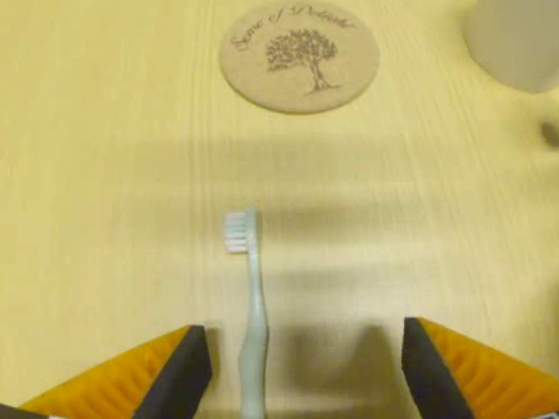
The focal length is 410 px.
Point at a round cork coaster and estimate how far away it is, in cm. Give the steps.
Pixel: (298, 49)
Edge pixels: (220, 56), (377, 56)
Apparent size = 377 − 220 = 157 px
Actual size ≈ 10.5 cm
Distance from the camera = focal length × actual size ÷ apparent size = 410 × 10.5 ÷ 157 = 27.4 cm
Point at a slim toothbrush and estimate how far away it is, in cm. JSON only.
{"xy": [240, 226], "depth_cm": 20.9}
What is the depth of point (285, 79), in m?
0.253
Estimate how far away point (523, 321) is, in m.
0.184
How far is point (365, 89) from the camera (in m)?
0.252
